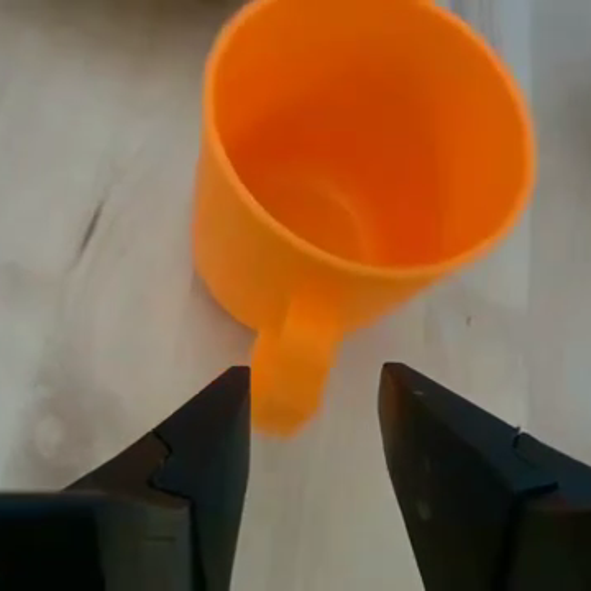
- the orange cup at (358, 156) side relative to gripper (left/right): Right
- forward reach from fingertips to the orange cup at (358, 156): 9.9 cm
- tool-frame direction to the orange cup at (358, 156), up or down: Up
